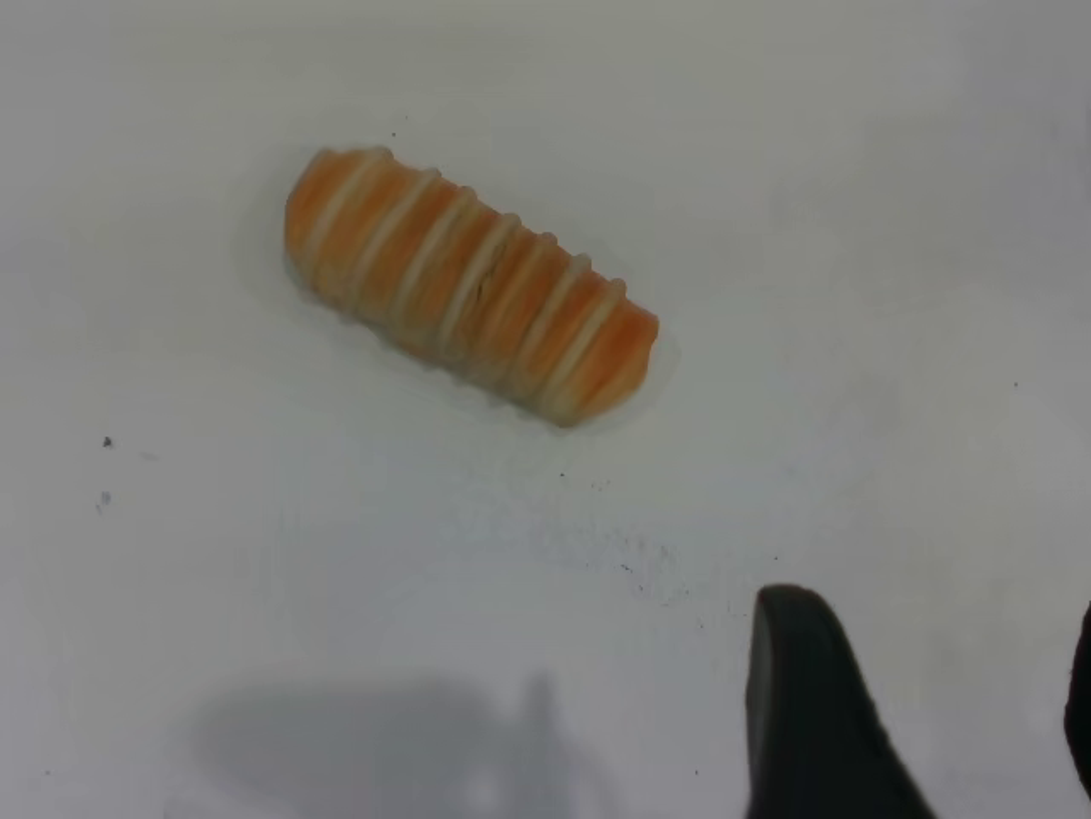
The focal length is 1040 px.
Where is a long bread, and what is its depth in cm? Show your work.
Pixel: (469, 284)
Edge pixels: (292, 189), (640, 385)
Span in the image = sqrt((640 - 292)**2 + (385 - 189)**2) = 399 px
Actual span ~ 13.2 cm
Depth = focal length * actual span / span in the image = 1040 * 13.2 / 399 = 34.4 cm
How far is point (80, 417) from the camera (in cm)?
34.9
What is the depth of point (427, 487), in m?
0.359
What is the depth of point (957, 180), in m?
0.435
